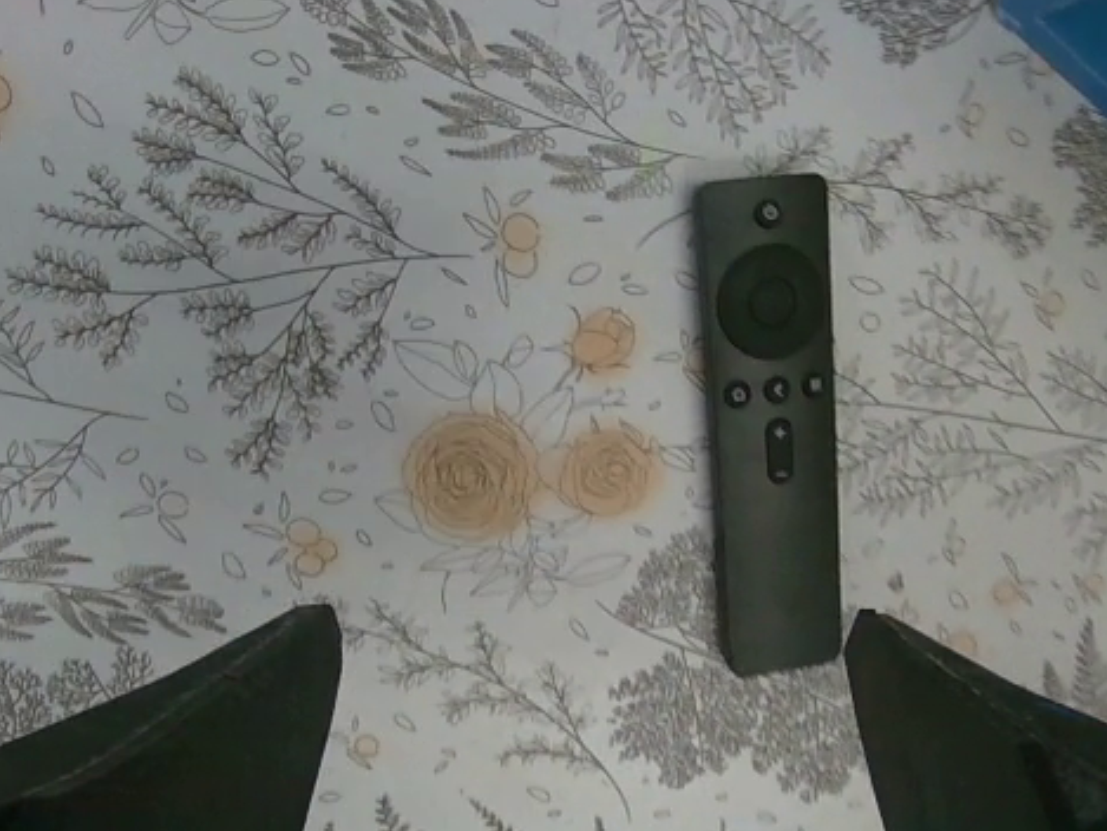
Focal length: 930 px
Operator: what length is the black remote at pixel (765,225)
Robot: approx. 14.7 cm
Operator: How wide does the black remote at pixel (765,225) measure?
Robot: approx. 3.7 cm
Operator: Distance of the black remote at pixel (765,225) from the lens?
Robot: approx. 25.7 cm
